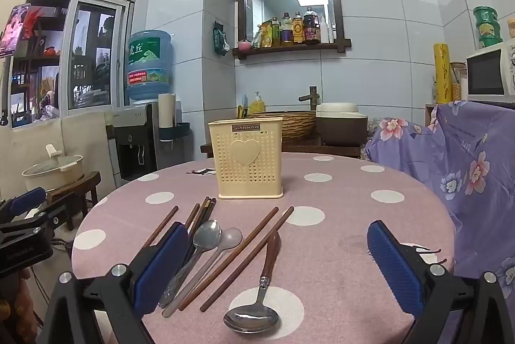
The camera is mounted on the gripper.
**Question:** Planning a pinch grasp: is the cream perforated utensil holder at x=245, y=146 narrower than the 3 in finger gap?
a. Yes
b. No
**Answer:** b.

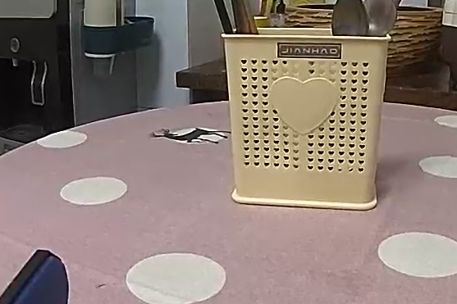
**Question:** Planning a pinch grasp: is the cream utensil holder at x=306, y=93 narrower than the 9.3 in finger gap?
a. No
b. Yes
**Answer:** b.

